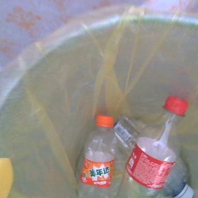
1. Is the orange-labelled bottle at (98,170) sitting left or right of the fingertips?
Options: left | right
left
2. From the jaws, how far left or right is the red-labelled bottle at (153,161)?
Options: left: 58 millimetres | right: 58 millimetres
right: 58 millimetres
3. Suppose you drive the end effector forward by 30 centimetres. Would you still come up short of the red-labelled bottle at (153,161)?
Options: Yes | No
No
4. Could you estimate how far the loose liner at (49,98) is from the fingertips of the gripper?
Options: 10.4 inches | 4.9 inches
4.9 inches
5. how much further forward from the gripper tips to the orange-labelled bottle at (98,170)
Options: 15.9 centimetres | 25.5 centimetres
15.9 centimetres
